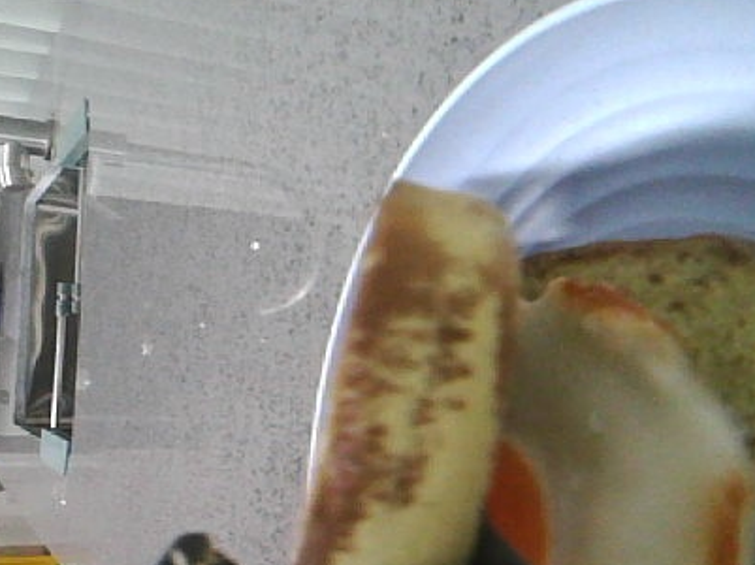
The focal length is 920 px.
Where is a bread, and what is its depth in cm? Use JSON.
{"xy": [411, 419], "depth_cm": 10.0}
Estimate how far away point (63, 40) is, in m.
1.16
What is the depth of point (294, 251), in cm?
39.6
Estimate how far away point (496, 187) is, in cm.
22.9
